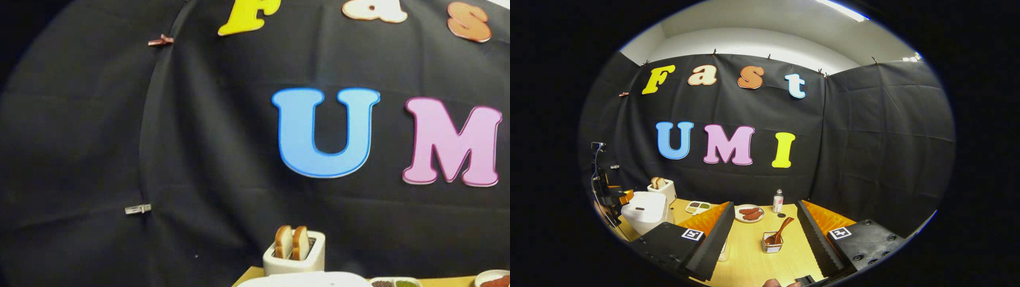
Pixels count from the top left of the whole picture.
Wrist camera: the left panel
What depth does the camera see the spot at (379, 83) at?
62.9 cm.
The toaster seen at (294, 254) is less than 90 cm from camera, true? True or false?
True.
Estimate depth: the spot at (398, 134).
59.5 cm.
